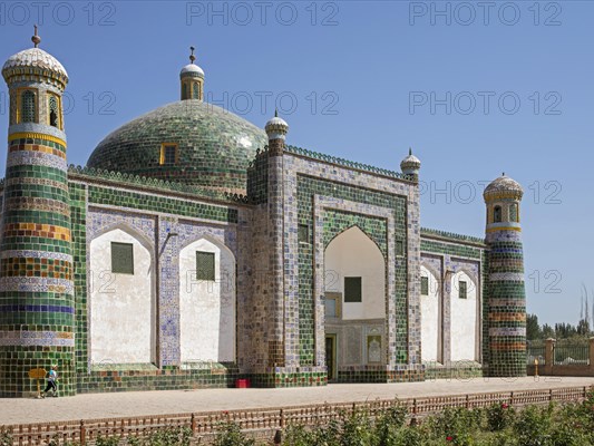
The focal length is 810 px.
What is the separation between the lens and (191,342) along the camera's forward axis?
2271cm

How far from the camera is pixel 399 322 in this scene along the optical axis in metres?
27.5

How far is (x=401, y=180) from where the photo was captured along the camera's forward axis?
93.5 feet

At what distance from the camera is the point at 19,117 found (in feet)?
63.3

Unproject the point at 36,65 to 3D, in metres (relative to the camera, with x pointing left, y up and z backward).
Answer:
(6.29, 3.80, -19.57)

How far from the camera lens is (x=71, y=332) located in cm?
1890

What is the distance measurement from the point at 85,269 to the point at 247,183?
21.9 feet

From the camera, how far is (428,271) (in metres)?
31.2

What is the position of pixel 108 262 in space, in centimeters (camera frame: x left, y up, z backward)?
(488, -103, -2104)

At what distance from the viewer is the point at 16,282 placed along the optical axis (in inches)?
720

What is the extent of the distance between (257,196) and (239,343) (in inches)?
175

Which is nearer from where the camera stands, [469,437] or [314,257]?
[469,437]

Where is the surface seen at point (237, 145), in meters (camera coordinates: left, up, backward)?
(2.05, 2.68, -28.11)

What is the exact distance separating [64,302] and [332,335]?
38.2 feet

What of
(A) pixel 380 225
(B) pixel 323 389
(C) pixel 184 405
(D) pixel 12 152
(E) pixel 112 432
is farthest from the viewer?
(A) pixel 380 225

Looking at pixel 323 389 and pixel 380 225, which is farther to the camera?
pixel 380 225

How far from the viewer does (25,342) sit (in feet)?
59.4

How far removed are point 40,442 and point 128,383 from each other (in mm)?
10993

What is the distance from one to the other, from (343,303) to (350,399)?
33.9ft

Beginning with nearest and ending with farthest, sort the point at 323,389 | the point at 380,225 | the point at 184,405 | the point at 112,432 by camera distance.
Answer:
the point at 112,432 < the point at 184,405 < the point at 323,389 < the point at 380,225

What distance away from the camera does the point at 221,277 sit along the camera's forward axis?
23.7m

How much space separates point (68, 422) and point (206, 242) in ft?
43.9

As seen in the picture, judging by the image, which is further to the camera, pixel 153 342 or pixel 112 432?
pixel 153 342
